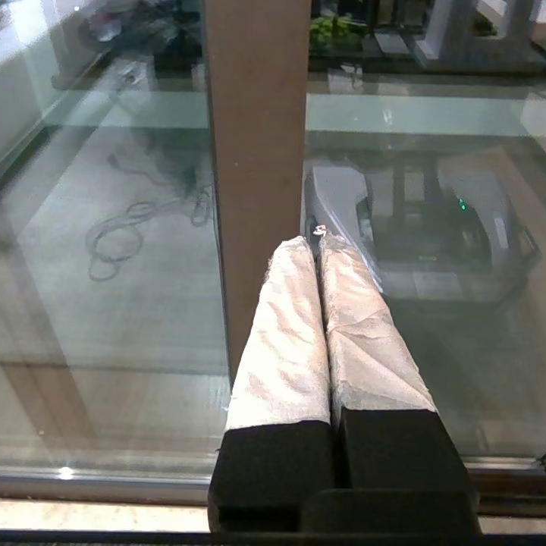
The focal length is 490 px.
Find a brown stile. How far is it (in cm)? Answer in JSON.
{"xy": [258, 174], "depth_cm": 47.5}
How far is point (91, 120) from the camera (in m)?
0.48
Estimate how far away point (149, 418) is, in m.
0.88
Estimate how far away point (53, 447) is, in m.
0.98
